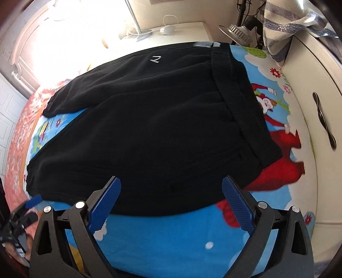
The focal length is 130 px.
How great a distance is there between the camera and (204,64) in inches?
9.05

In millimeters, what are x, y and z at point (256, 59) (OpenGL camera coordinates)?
(243, 235, -261)

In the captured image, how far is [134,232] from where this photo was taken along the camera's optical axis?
171 mm

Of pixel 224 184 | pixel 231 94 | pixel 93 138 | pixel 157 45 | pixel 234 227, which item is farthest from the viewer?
pixel 157 45

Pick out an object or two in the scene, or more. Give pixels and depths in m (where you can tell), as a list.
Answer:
- pink bedspread (19,137)
- bedside bench (181,32): 0.442 m
- white cabinet (310,107)
- small white logo (155,60): 0.299 m

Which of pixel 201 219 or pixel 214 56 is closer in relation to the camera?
pixel 201 219

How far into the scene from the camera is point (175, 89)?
221 mm

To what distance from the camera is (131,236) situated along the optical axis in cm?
16.9

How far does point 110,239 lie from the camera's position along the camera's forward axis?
16.9 centimetres

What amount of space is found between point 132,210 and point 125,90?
0.223 metres

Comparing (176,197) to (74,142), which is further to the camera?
(74,142)

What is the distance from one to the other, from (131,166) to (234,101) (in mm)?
195

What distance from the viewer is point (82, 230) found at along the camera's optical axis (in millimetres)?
44

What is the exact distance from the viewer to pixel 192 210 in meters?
0.169

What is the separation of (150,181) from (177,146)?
0.064 meters

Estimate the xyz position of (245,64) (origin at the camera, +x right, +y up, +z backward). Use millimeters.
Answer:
(190, 199, -258)

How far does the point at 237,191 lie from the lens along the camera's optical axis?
0.273 feet

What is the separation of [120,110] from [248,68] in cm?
31.7
